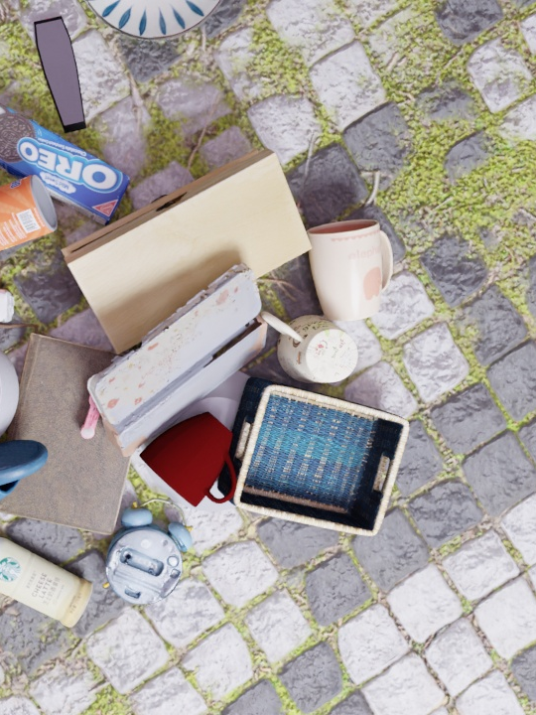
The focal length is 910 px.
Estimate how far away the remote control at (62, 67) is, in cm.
101.8
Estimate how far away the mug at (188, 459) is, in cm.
100.9
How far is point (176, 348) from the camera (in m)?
0.95
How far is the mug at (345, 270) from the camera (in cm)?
104.7
